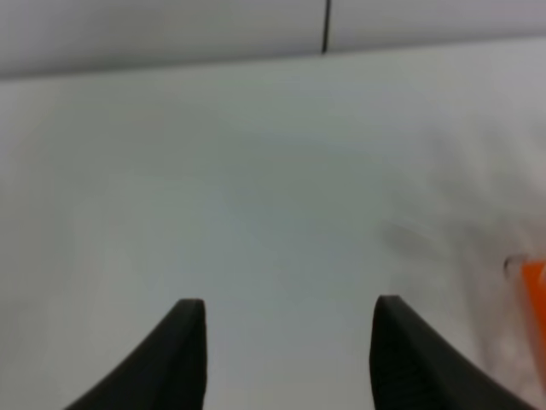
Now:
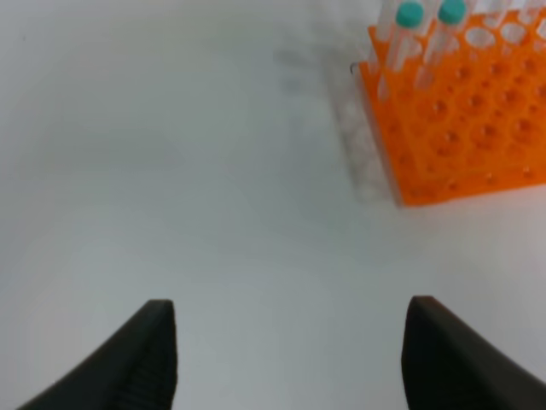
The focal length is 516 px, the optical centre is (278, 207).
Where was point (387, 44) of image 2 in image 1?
out of view
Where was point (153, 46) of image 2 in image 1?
[223, 201]
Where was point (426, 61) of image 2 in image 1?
out of view
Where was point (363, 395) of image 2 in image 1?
out of view
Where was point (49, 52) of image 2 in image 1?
[65, 203]
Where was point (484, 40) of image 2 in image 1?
out of view
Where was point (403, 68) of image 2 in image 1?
out of view
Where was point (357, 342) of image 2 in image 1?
out of view
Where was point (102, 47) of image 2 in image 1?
[145, 198]
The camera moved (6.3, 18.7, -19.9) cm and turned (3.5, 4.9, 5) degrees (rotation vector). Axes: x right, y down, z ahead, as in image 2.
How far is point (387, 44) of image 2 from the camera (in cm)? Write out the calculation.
Match in image 1: out of view, so can't triangulate
Depth ≈ 46.3 cm
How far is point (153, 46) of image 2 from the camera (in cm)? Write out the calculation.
Match in image 1: (223, 201)
Lens distortion: small
Without the rotation = (223, 201) rotated by (-3.5, -4.9, -5) degrees = (179, 239)
Disparity in y = 239 − 46 = 193 px
Pixels from centre = 239 − 207 = 32 px
Depth = (focal length × move down − pixels from centre × move ahead) ÷ disparity = (516 × 18.7 − 32 × (-19.9)) ÷ 193 = (9649.2 − (-636.8)) ÷ 193 = 10286 ÷ 193 = 53.3 cm
